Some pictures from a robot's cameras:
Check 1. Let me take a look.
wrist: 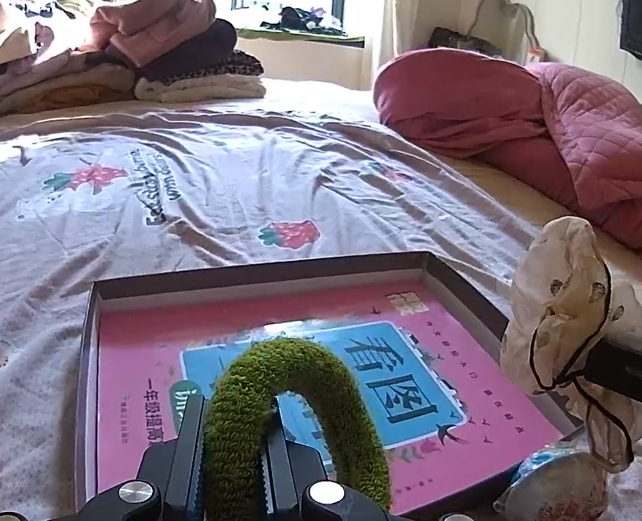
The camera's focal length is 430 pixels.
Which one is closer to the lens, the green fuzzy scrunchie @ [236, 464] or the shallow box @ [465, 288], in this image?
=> The closer one is the green fuzzy scrunchie.
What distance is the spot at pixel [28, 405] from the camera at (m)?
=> Somewhere near 0.207 m.
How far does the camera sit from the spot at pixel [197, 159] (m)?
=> 0.607 m, roughly.
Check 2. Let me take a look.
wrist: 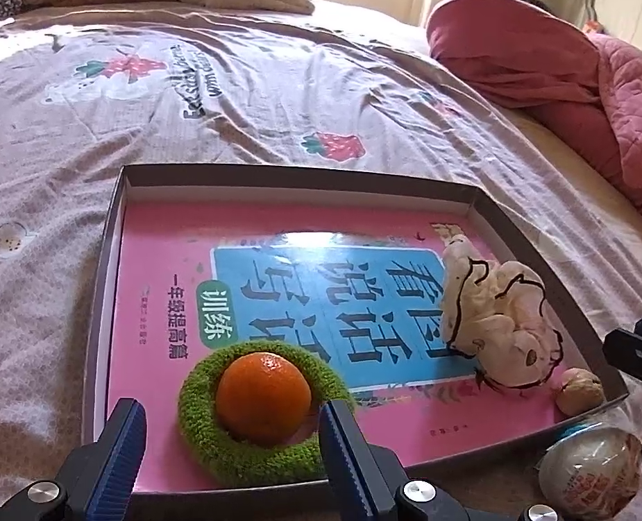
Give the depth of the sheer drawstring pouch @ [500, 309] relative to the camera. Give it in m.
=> The depth is 0.220 m.
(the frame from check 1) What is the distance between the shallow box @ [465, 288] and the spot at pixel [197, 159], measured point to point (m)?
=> That's roughly 0.430 m.
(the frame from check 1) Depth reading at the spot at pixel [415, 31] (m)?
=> Estimated at 2.854 m.
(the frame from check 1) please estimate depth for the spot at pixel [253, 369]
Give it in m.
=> Roughly 0.107 m.
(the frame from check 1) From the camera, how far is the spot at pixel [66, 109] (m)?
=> The depth is 0.951 m.
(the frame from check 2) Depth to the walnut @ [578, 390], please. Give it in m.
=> About 0.212 m from the camera.
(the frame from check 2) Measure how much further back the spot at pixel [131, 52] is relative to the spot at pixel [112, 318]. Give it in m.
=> 0.311 m farther.
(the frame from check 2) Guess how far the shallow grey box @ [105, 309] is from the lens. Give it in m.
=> Close to 0.193 m.
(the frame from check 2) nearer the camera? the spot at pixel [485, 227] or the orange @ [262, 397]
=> Looks like the orange @ [262, 397].
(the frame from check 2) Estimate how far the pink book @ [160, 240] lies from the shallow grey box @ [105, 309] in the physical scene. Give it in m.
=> Looks like 0.078 m.
